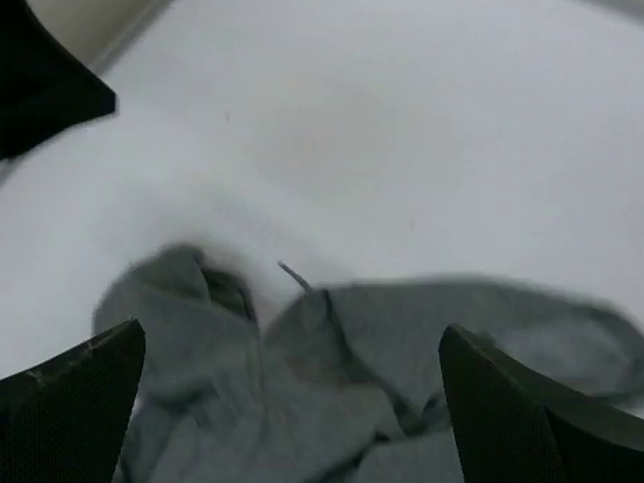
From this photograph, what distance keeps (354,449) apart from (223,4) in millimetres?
470

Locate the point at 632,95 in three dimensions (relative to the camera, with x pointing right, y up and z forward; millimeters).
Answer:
(264, 124, 466)

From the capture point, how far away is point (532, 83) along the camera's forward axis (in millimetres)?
485

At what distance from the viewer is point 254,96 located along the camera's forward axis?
525mm

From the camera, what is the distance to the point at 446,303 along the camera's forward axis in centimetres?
41.6

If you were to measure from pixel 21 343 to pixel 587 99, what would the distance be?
21.16 inches

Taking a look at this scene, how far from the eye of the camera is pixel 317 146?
1.620 feet

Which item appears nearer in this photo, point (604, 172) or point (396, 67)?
point (604, 172)

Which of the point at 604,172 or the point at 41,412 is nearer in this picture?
the point at 41,412

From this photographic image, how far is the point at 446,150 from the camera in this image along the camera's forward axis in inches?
18.61

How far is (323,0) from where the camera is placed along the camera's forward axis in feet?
1.830

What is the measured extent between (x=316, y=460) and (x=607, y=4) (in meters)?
0.475

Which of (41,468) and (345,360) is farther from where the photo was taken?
(345,360)

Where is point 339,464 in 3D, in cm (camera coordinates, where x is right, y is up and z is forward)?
(1.1, -13.7, 32.4)

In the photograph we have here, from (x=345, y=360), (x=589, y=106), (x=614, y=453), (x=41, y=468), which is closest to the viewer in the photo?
(x=614, y=453)

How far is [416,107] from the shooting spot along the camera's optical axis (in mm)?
493

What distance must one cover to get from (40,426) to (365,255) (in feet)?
1.202

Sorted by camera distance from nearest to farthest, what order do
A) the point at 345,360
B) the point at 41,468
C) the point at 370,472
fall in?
the point at 41,468 < the point at 370,472 < the point at 345,360

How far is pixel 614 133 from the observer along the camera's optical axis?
1.493 ft

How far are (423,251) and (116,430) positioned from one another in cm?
34.3

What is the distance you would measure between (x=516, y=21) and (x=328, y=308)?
0.324 m

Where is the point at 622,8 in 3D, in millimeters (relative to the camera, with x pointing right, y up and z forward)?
(272, 211, 499)

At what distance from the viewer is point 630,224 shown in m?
0.424
